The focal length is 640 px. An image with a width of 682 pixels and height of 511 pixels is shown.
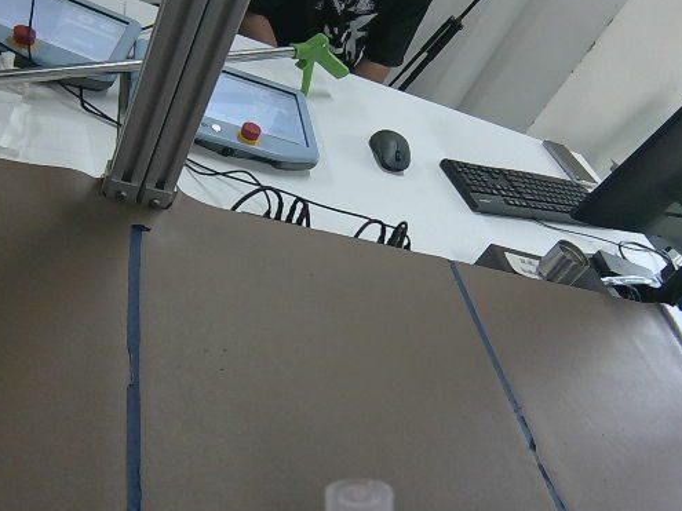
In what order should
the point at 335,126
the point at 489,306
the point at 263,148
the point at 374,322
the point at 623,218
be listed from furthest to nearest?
the point at 335,126, the point at 623,218, the point at 263,148, the point at 489,306, the point at 374,322

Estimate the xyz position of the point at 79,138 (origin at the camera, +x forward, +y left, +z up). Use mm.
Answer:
(824, 341, 153)

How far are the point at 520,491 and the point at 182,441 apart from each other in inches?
12.56

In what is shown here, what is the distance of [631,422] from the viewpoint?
2.484ft

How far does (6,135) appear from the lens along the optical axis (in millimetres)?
750

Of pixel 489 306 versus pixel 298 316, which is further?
pixel 489 306

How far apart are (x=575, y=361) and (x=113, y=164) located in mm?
580

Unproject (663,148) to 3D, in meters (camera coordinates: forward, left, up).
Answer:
(0.938, -0.462, 0.154)

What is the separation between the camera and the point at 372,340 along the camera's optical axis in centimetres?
64.9

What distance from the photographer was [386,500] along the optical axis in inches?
5.85

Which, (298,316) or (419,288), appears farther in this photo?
(419,288)

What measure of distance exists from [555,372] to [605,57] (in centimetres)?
176.0

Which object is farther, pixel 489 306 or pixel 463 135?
pixel 463 135

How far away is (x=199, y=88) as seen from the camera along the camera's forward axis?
0.551 m

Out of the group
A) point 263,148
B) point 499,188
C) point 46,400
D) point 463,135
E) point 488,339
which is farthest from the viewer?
point 463,135

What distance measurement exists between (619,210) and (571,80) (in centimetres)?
134.4

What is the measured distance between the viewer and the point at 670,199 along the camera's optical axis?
1.060 metres

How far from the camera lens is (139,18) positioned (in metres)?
1.123

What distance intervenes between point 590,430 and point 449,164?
0.666 m

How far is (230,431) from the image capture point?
0.495 meters

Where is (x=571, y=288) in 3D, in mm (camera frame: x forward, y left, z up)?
(927, -328, -47)

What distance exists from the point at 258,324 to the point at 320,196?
43.4cm

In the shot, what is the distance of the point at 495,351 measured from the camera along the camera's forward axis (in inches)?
28.86
